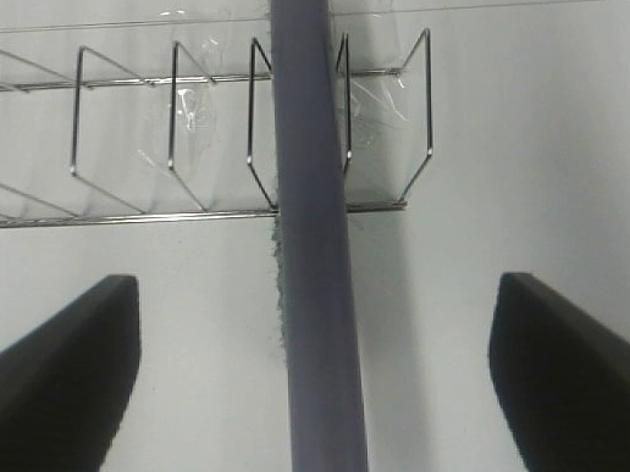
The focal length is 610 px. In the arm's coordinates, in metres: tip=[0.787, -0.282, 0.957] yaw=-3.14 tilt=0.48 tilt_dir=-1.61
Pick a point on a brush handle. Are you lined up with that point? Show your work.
Brush handle: at (310, 190)
Spot straight below the gripper: (300, 270)
Gap right in the image ≈ 0.005 m
Gap up in the image ≈ 0.032 m
Image right, in the arm's axes = (cos(yaw), sin(yaw)) = (cos(-3.14), sin(-3.14)) = (-1.000, -0.002)
Image up, in the arm's axes = (-sin(yaw), cos(yaw)) = (0.002, -1.000)
Move = gap right × image right + gap up × image up = 0.005 × (-1.000, -0.002) + 0.032 × (0.002, -1.000) = (-0.005, -0.032) m
Target = tip + move = (0.787, -0.282) + (-0.005, -0.032) = (0.782, -0.314) m
Distance to move = √((-0.005)² + (-0.032)²) = 0.032 m
Lined up (within 0.02 m)? 0.032 ≥ 0.02, so no
